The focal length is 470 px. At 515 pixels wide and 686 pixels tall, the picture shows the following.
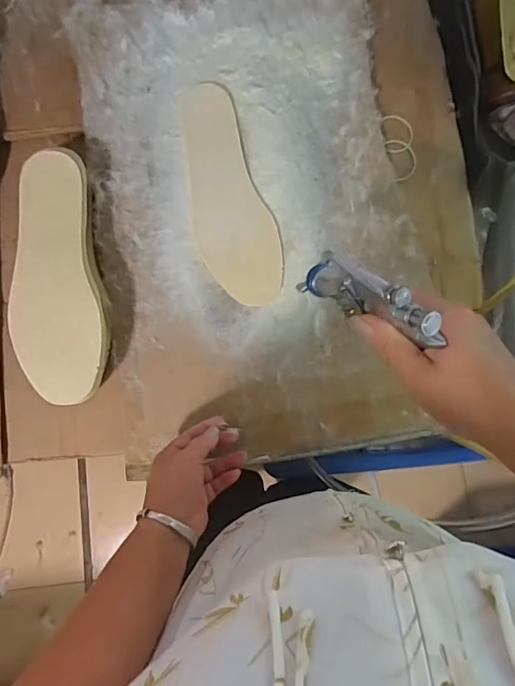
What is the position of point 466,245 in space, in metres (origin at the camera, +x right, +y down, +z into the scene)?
(0.251, -0.118, 0.567)

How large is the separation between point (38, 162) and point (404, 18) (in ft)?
1.63

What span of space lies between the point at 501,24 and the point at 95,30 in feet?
1.60

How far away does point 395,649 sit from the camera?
0.19m

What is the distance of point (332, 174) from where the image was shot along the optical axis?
562mm

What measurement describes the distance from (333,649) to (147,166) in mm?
519

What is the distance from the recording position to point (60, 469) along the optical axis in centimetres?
120.2

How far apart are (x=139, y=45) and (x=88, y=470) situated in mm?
999

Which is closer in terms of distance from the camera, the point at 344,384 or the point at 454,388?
the point at 454,388

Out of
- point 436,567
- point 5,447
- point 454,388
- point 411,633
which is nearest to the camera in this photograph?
point 411,633

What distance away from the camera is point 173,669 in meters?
0.21

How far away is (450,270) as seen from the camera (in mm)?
564

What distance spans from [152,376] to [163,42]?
400 millimetres

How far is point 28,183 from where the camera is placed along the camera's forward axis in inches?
19.47

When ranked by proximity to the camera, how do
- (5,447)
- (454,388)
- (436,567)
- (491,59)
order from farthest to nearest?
1. (491,59)
2. (5,447)
3. (454,388)
4. (436,567)

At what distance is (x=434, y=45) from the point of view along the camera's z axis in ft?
2.01

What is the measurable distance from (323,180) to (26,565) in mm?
1200

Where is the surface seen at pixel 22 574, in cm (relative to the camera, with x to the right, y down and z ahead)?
(-59.9, 59.0, 119.7)

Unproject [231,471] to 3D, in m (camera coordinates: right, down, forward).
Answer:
(-0.027, 0.135, 0.493)

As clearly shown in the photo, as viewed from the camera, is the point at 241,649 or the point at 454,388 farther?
the point at 454,388

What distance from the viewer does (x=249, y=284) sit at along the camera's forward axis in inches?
21.41

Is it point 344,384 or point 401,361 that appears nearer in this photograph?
point 401,361

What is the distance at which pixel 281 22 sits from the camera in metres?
0.58
